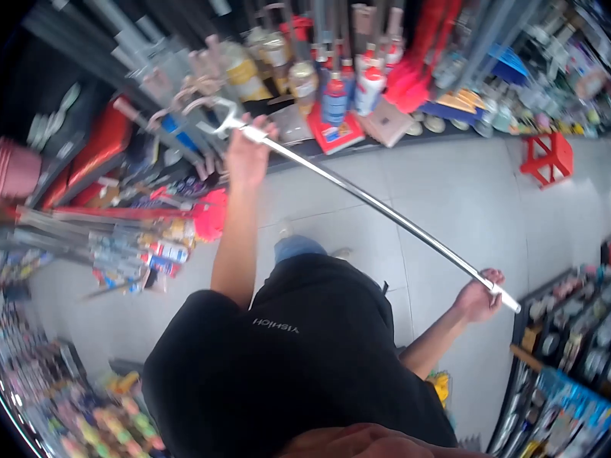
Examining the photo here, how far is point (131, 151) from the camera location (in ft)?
3.205

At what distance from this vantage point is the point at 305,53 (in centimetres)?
71.7

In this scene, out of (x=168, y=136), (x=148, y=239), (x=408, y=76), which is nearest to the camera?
(x=408, y=76)

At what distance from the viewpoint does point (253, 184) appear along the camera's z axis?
1.481 feet

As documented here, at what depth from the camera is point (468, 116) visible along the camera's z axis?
1.074 m

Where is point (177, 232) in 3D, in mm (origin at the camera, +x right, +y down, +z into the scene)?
(-968, 25, 1598)

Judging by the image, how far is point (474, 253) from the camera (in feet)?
3.883

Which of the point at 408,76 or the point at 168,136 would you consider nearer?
the point at 408,76

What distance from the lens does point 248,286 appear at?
44.4 cm

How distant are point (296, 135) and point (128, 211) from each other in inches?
55.80

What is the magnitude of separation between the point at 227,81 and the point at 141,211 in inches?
51.70

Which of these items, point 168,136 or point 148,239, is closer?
point 168,136

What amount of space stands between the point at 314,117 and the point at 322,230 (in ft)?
2.533

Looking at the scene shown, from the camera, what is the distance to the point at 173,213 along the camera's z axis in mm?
1541

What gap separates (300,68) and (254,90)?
238mm

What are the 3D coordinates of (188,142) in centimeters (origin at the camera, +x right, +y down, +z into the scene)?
(-62.4, -45.8, 107.5)

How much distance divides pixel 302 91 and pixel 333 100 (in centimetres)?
17.3

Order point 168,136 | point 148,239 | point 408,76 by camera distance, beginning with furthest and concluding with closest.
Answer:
point 148,239, point 168,136, point 408,76

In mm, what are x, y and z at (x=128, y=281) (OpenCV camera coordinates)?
(-1568, 454, 1616)

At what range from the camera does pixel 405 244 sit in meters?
1.421

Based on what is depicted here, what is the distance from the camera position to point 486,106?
38.63 inches

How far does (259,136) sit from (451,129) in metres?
1.616

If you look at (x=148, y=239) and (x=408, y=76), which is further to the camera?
(x=148, y=239)
